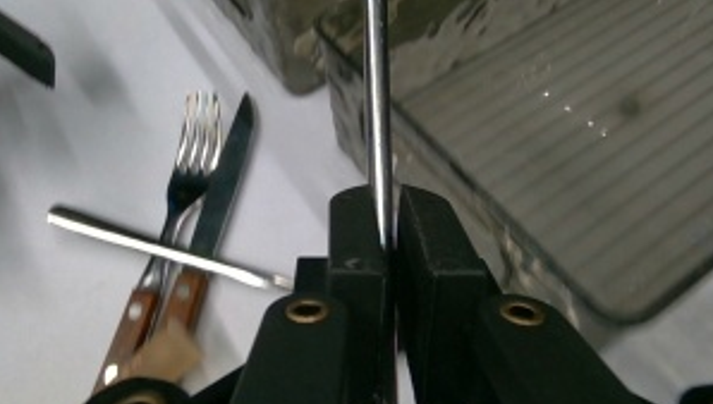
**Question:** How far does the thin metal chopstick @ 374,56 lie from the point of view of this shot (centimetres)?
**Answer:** 10.2 cm.

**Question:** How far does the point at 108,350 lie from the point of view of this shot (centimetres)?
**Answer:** 21.7 cm.

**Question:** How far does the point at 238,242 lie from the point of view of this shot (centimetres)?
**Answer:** 23.9 cm.

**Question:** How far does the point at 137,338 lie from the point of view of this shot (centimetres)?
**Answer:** 20.8 cm.

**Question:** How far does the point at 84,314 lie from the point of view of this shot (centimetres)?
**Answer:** 22.6 cm.

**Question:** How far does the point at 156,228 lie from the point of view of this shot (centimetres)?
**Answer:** 24.7 cm.

